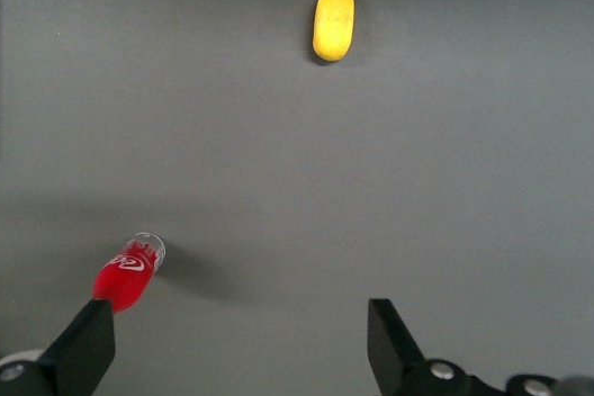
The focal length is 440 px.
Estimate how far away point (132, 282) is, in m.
0.464
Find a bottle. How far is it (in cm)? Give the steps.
Pixel: (120, 282)
Opposite edges: (113, 259), (147, 283)
Size in the image = sqrt((147 - 113)^2 + (283 - 259)^2) = 42 px
Physical size ≈ 4.7 cm
Depth = focal length * physical size / size in the image = 440 * 4.7 / 42 = 49.2 cm
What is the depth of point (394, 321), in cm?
12.0
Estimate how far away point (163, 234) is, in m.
0.583
